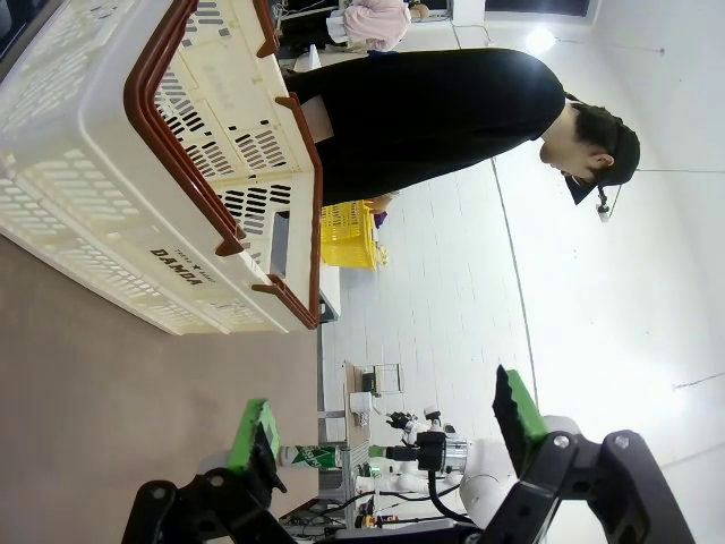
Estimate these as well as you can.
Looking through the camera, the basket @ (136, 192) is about 0.21 metres away.
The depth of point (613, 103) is 4.27 metres.
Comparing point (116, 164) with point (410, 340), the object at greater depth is point (410, 340).
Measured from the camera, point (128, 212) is 0.24 metres away.
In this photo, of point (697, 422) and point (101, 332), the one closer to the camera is point (101, 332).
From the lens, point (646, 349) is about 3.58 metres away.
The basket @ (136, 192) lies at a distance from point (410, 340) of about 4.07 metres.
